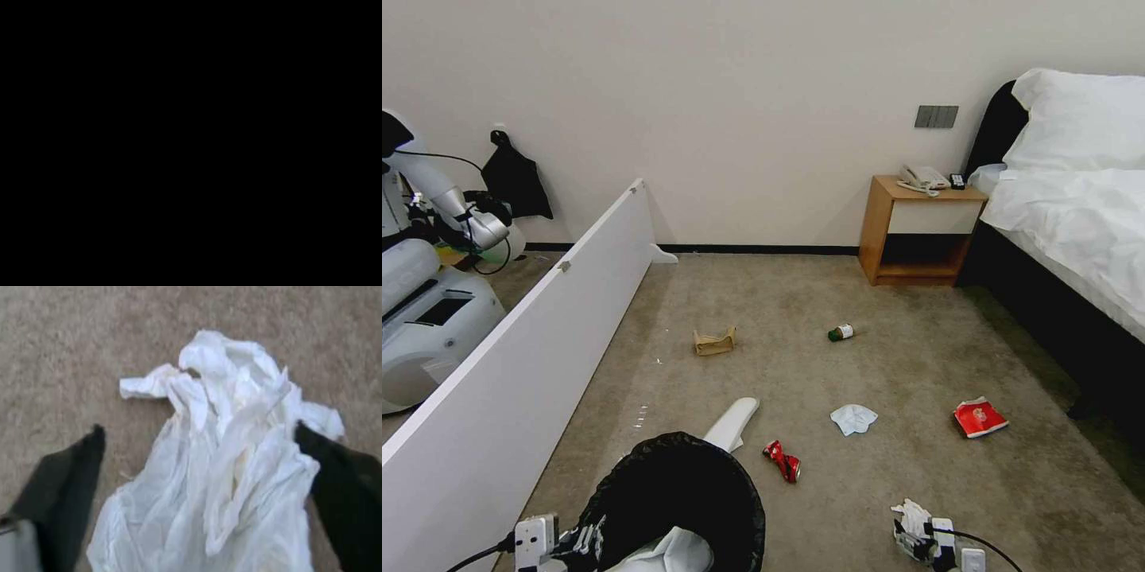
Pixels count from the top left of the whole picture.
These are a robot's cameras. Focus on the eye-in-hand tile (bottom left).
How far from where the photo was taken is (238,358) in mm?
141

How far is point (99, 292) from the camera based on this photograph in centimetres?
17.9

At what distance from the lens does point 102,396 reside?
152mm

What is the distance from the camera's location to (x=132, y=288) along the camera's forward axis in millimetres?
180

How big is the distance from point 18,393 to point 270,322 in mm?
134

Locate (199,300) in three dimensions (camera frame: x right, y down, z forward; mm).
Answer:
(4, -54, 176)

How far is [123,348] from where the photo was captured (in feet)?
0.536

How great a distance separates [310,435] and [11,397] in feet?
0.458

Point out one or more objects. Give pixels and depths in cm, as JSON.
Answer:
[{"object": "crumpled tissue", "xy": [216, 498], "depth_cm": 11.1}]

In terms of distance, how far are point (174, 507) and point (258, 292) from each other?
0.110 metres

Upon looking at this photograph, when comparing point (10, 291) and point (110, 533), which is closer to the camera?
point (110, 533)

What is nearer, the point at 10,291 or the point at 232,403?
the point at 232,403

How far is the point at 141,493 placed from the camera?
0.120 meters

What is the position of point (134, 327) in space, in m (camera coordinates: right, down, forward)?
(-0.031, -0.041, 0.169)

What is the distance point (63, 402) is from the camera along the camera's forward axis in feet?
0.495

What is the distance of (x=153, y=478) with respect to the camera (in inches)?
4.75

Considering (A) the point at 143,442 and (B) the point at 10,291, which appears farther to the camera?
(B) the point at 10,291

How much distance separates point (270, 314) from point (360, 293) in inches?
2.00
